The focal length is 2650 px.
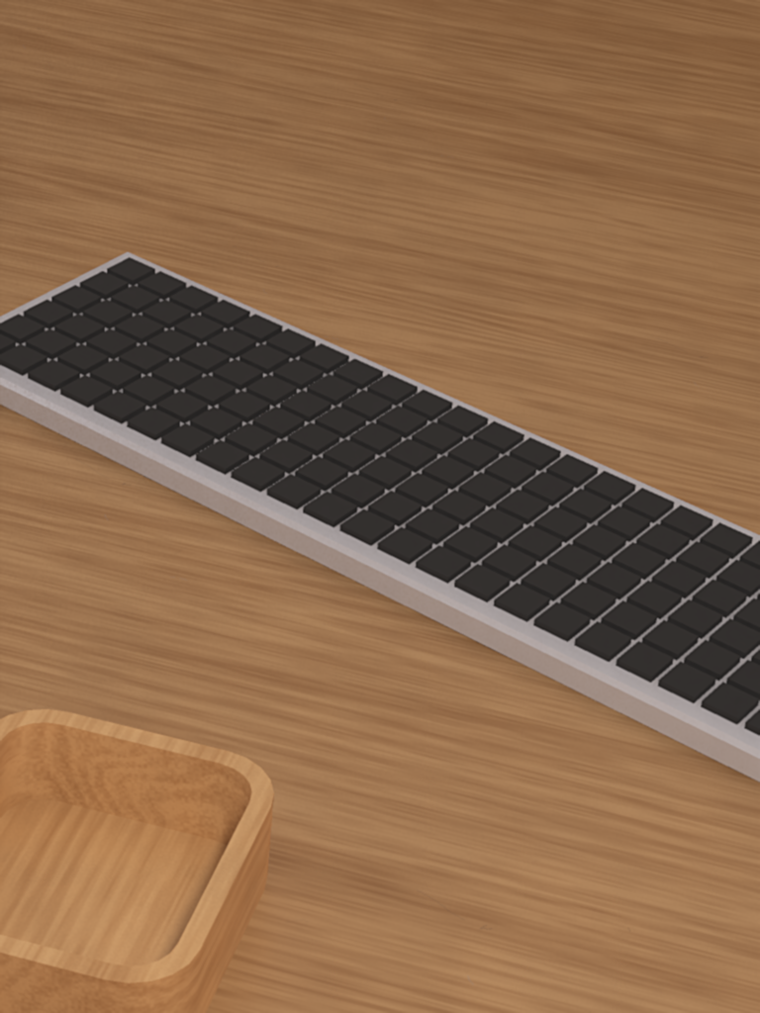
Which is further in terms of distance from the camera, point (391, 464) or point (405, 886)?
point (391, 464)

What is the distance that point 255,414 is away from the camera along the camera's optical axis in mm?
1143

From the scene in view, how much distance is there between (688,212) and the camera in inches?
54.16

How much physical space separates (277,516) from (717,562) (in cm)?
18.0

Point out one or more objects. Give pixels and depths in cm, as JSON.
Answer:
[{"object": "keyboard", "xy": [406, 495], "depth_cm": 110.0}]

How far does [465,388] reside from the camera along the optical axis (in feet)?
3.962

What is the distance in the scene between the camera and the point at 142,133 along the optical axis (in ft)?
4.590

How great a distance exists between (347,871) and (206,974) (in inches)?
3.57

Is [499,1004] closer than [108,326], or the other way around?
[499,1004]

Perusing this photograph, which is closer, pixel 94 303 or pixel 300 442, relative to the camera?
pixel 300 442

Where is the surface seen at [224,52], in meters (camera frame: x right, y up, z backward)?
(-0.088, 0.255, -1.493)

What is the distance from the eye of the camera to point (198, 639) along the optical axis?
1031mm

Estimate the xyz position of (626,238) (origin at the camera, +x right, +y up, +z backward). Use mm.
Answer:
(125, 136, -1345)

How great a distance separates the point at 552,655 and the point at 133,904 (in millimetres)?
209

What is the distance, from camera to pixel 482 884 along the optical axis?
3.037 feet

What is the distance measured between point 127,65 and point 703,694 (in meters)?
0.619

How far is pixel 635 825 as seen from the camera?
959 mm

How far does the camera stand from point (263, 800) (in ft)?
2.936
